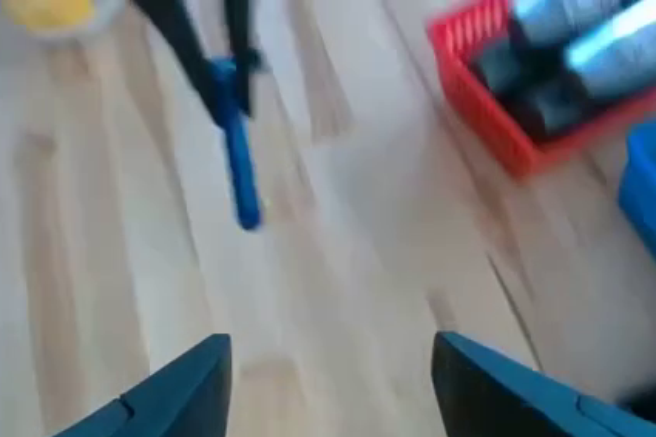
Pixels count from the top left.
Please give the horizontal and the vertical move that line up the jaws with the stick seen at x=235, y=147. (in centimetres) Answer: left 3.7, up 3.2
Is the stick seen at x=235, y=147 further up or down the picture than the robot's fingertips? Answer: up
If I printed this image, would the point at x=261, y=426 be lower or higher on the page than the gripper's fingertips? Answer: lower
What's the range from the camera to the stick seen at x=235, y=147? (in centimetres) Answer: 21.5
